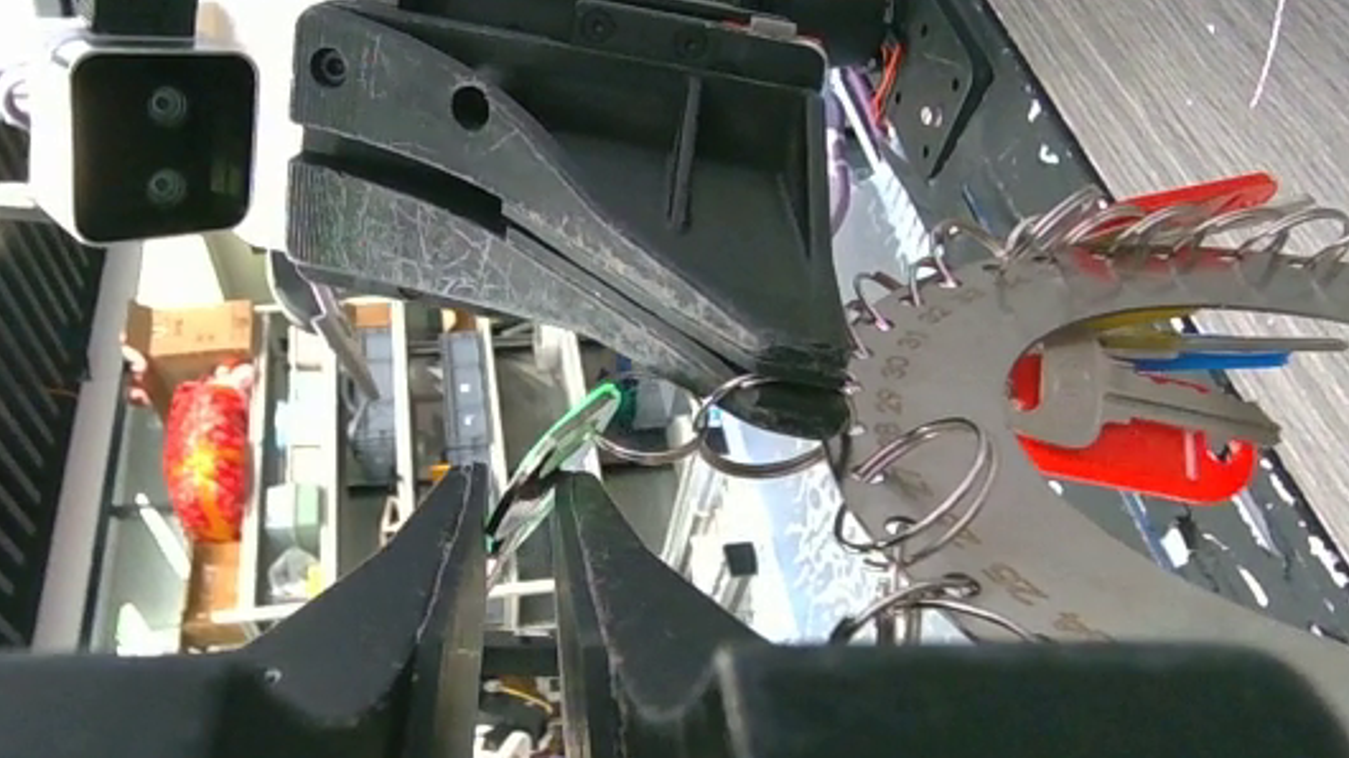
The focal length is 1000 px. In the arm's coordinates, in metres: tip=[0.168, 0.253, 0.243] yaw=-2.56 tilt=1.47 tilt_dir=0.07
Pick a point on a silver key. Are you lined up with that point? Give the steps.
Silver key: at (1090, 387)
Where the gripper would land if lowered straight down: (942, 454)
Gap right in the picture ≈ -0.015 m (as if seen from straight overhead; perspective puts the point's pixel right of the landing spot)
Gap up in the picture ≈ 0.004 m
Picture right, in the arm's axes = (cos(yaw), sin(yaw)) = (cos(-2.56), sin(-2.56)) = (-0.836, -0.549)
Picture up, in the arm's axes = (-sin(yaw), cos(yaw)) = (0.549, -0.836)
Move = gap right × picture right + gap up × picture up = -0.015 × (-0.836, -0.549) + 0.004 × (0.549, -0.836) = (0.015, 0.005) m
New position = tip + move = (0.168, 0.253) + (0.015, 0.005) = (0.183, 0.258) m
Length of the move = √(0.015² + 0.005²) = 0.016 m
Lined up (within 0.02 m)? 0.016 < 0.02, so yes
